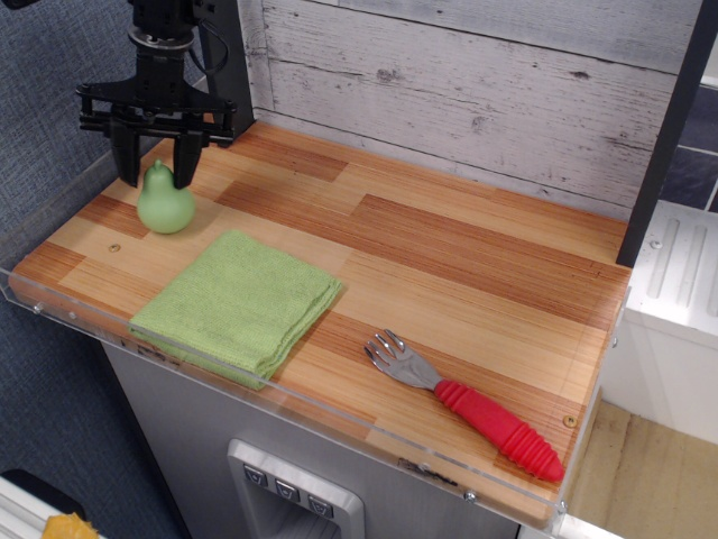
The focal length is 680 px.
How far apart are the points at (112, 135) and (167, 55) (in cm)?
6.8
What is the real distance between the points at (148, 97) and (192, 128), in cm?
3.5
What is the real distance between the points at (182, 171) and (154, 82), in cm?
6.8
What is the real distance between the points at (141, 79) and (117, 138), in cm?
4.6
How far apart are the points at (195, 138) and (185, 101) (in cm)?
2.5
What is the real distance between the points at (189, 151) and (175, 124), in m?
0.020
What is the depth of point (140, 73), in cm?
42.7
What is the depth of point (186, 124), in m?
0.468
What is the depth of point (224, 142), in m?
0.478
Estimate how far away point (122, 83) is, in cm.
45.5
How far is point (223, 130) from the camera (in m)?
0.472
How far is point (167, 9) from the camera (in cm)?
40.1
